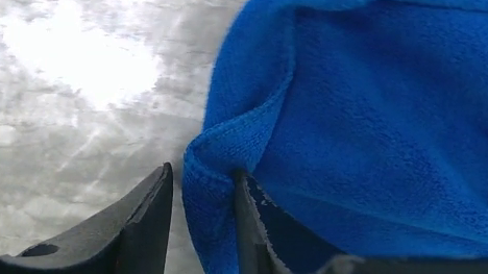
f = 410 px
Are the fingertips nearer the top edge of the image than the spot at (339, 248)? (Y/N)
Y.
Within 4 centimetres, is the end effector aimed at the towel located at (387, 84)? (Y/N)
N
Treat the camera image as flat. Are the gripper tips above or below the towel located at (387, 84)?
The gripper tips appear below the towel located at (387, 84) in the camera image.
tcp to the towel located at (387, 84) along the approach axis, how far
Looks like 0.018 metres.
